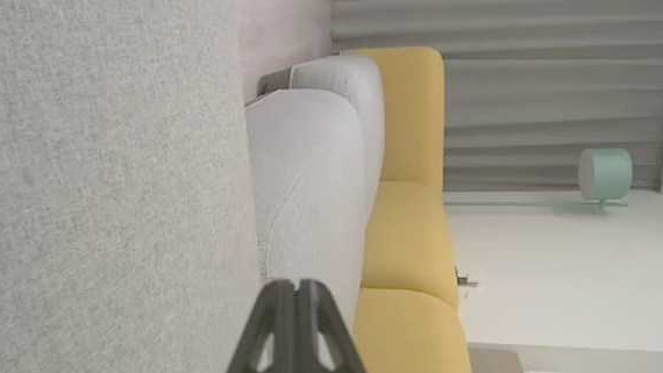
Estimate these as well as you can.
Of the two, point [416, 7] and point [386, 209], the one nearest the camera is point [386, 209].
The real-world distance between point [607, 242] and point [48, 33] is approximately 3.20 m.
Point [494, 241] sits 3.04 m from the camera.
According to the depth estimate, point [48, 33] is 0.18 m from the camera.
